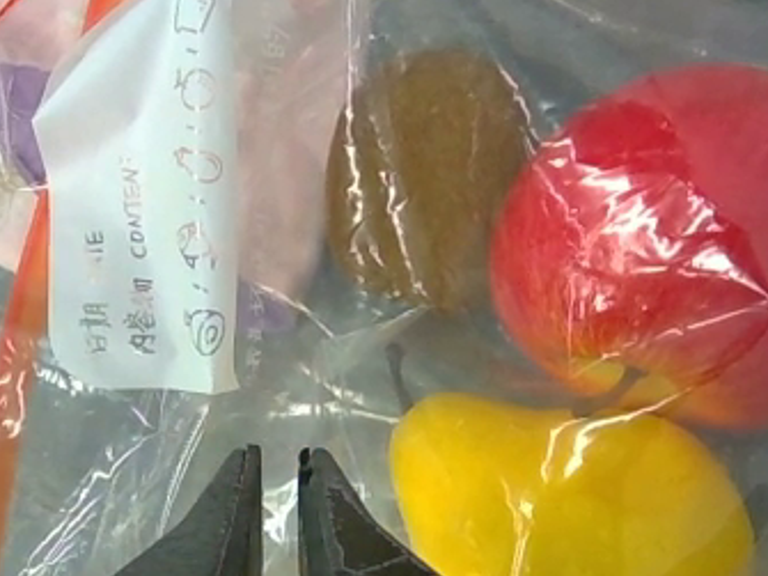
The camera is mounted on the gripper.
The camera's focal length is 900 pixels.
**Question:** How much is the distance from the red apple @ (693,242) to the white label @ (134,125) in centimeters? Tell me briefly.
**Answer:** Estimated: 12.0 centimetres.

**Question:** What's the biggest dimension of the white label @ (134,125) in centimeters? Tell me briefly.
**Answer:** Best guess, 8.5 centimetres.

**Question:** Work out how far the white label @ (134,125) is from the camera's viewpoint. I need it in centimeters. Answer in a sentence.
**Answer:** The camera is 20.3 centimetres from the white label @ (134,125).

